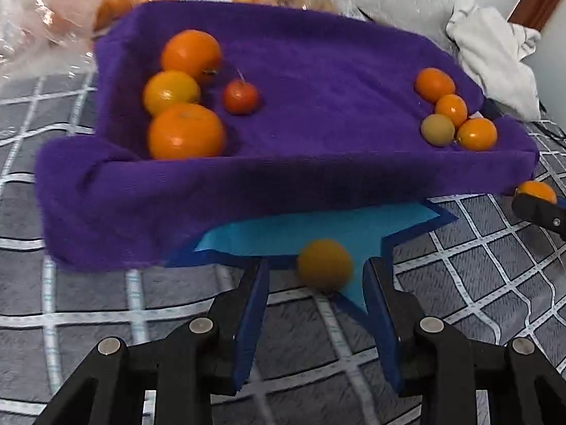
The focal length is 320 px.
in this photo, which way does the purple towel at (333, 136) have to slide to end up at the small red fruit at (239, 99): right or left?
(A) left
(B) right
(A)
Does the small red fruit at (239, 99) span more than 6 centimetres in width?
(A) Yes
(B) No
(B)
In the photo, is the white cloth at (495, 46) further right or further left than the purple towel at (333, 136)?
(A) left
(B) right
(B)
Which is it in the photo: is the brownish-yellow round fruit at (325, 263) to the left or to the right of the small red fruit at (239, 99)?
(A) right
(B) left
(A)
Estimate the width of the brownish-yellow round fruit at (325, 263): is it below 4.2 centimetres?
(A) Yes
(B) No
(A)
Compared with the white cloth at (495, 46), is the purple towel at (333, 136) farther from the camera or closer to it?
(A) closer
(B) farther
(A)
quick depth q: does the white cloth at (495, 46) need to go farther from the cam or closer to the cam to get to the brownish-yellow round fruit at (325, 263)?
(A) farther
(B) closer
(B)
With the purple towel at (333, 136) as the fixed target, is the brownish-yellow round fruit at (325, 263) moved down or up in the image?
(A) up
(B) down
(A)
